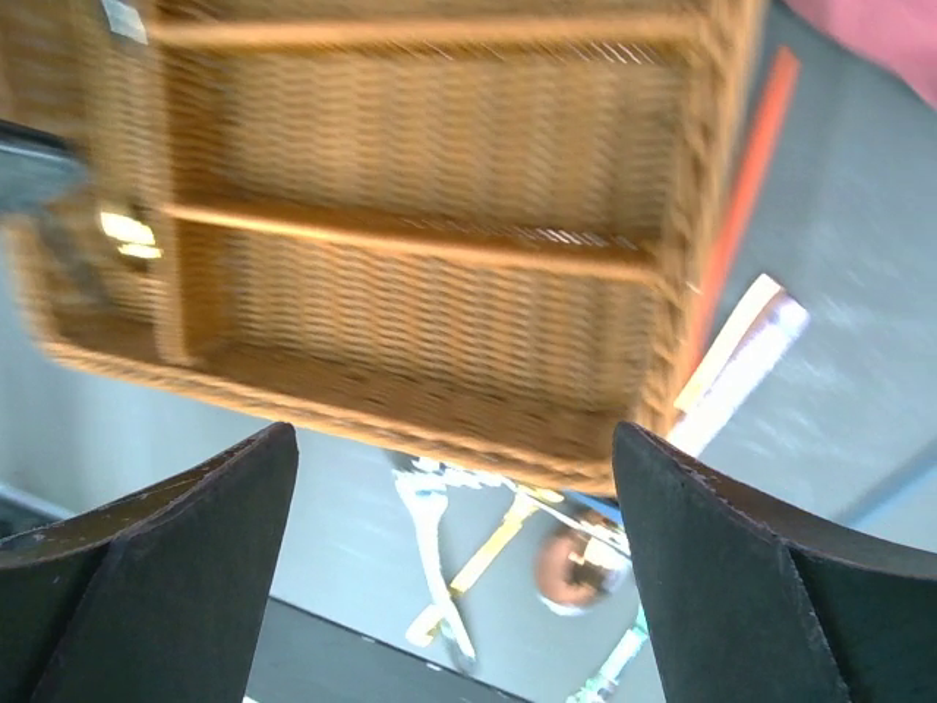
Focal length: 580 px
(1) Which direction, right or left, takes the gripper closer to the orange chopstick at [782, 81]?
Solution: Right
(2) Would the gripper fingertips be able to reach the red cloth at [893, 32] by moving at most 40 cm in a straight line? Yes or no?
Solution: Yes
